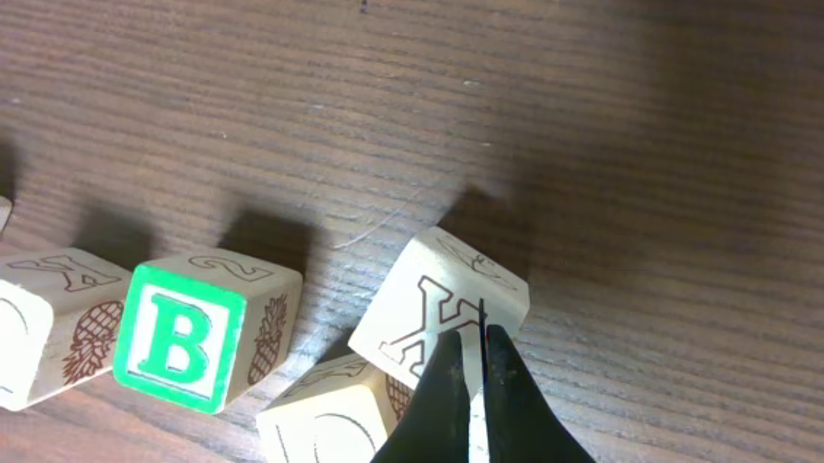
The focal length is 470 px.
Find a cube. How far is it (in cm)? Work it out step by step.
Location: (211, 300)
Edge pixels: (127, 307), (286, 350)
Apparent size = √((286 − 127)² + (350 − 307)²) = 165 px
Real size ≈ 4.1 cm
Depth = focal length × real size / apparent size = 470 × 4.1 / 165 = 11.7 cm
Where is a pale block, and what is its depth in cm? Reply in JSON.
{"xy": [438, 281], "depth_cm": 10.3}
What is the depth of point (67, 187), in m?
0.148
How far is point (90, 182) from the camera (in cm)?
14.7
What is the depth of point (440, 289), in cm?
10.3
